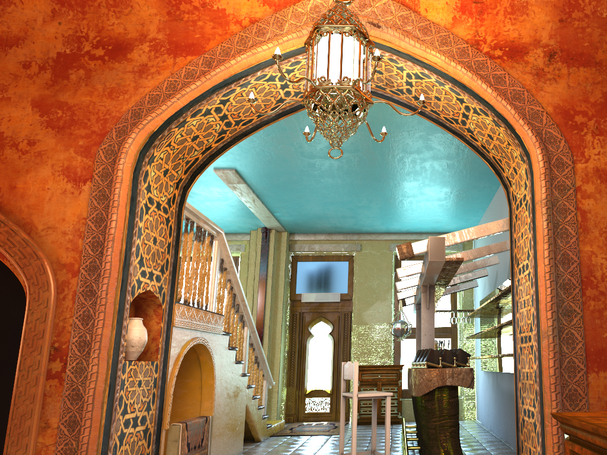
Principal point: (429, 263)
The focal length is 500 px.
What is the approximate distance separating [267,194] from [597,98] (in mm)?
6550

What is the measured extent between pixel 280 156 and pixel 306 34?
3321 mm

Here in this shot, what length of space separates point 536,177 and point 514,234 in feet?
3.10

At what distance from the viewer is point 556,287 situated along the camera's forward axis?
4353mm

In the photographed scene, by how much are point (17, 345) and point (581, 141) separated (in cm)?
565

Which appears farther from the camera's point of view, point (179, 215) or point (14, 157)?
point (179, 215)

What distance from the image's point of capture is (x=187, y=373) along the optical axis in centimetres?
642

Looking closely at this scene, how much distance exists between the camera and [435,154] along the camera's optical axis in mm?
7766

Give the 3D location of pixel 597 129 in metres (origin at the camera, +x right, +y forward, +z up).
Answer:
(1.58, 4.68, 1.25)

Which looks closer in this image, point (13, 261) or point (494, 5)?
point (13, 261)

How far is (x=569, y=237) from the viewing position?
4.45 meters

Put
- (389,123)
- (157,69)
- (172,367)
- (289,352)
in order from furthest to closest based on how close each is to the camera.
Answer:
(289,352) → (389,123) → (172,367) → (157,69)

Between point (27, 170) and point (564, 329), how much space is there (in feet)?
15.8

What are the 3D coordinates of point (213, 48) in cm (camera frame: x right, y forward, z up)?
(-198, 464, 197)

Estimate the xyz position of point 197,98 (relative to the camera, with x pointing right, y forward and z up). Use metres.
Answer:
(-2.13, 4.65, 1.52)

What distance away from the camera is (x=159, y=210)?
4.94 meters

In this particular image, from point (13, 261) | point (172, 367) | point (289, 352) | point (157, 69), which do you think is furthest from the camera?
point (289, 352)

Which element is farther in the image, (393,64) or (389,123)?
(389,123)

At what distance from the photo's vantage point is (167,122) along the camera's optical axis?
4.61 m

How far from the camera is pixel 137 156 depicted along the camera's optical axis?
4474 millimetres

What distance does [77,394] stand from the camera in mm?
3997

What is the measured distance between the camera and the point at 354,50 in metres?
3.51

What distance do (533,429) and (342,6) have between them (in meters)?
3.86
